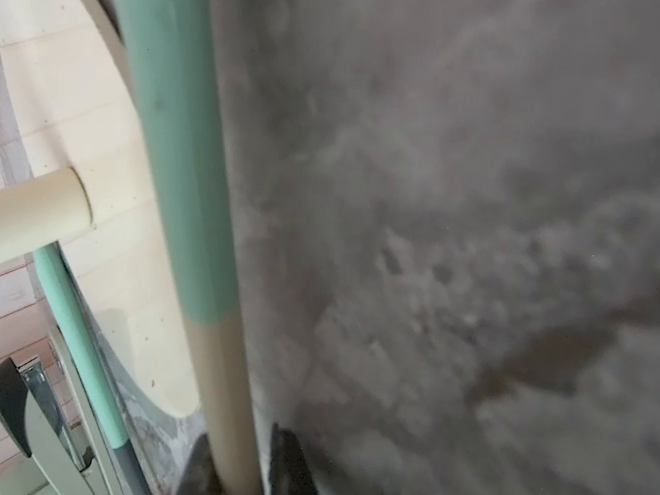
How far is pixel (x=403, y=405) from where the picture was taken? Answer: 2.7 inches or so.
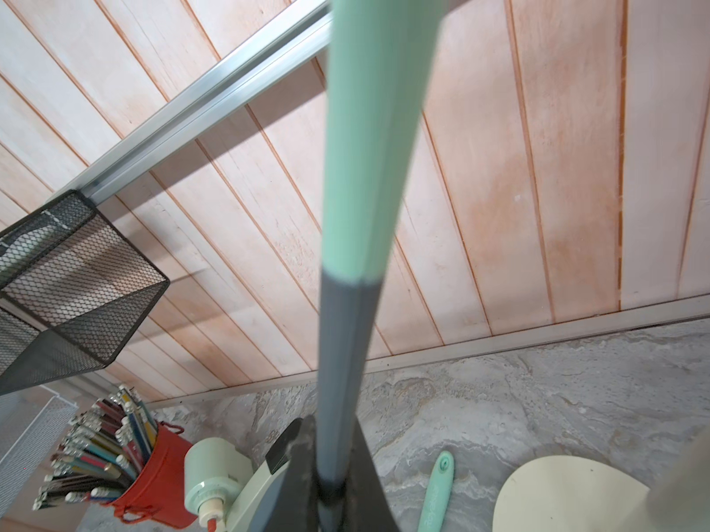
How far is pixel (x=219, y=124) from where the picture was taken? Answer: 11.2 inches or so.
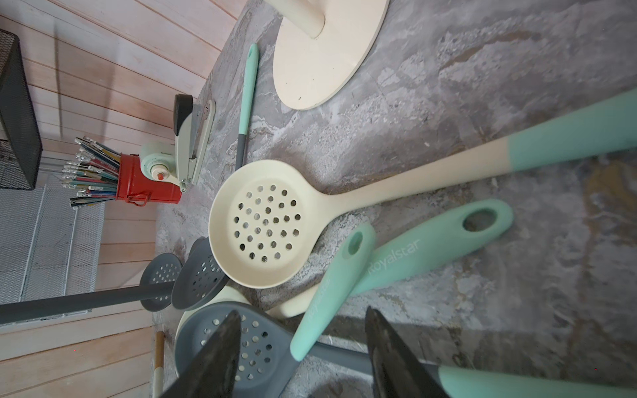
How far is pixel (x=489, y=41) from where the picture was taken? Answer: 4.4 inches or so.
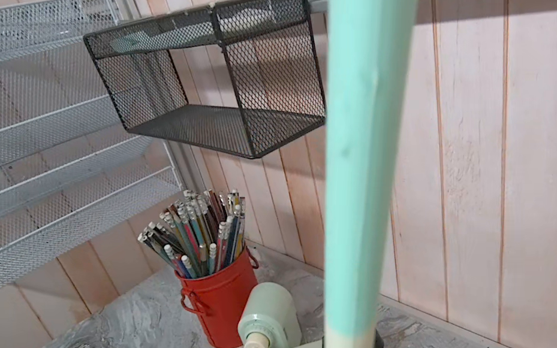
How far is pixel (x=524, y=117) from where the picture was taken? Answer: 13.4 inches or so.
